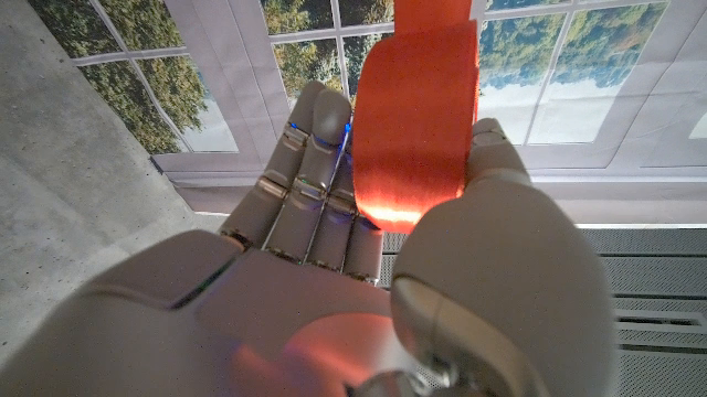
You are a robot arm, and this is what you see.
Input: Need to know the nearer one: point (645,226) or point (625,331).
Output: point (645,226)
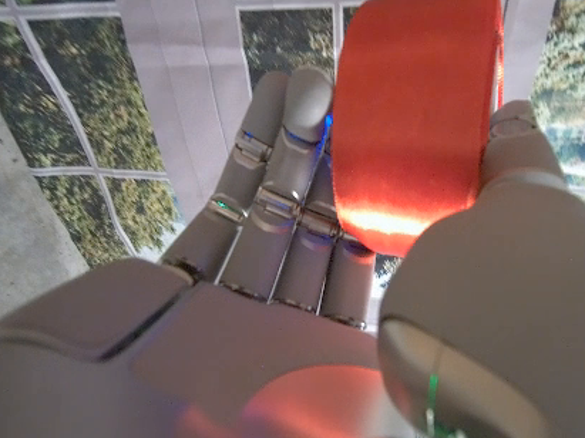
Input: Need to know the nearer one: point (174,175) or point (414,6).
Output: point (414,6)
